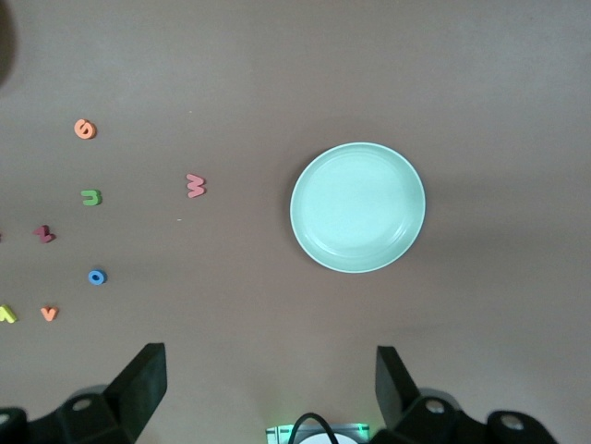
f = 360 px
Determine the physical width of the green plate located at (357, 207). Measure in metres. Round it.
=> approximately 0.20 m
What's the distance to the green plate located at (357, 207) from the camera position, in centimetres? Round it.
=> approximately 54 cm
